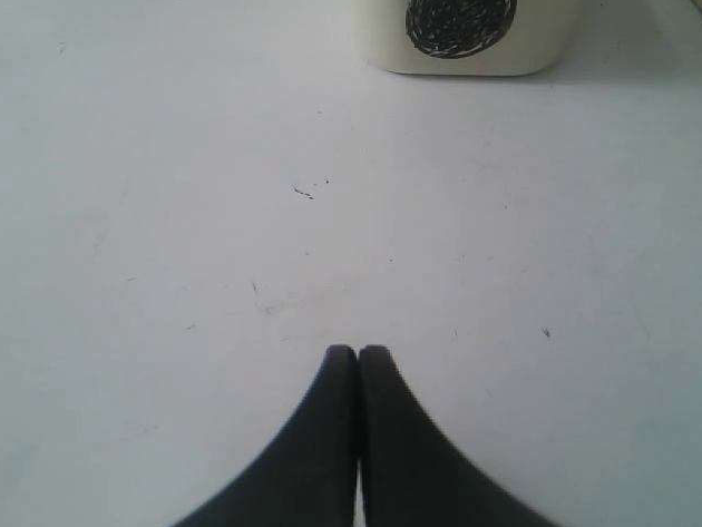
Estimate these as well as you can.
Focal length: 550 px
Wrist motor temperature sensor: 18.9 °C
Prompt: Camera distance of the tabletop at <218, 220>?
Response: Approximately 10.8 inches.

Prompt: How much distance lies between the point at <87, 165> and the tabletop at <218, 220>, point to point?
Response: Approximately 3.4 inches.

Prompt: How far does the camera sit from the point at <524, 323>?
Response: Approximately 9.3 inches.

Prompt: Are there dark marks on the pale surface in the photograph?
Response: Yes, several small dark marks are scattered across the surface.

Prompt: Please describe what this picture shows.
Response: The picture shows a pale, scuffed flat surface with dark gripper fingers at the bottom edge and a partly visible cream-coloured object bearing a dark scribbled patch at the top.

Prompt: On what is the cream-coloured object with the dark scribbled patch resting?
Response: It is resting on a pale, scuffed flat surface.

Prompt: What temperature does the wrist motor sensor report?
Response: 18.9 °C

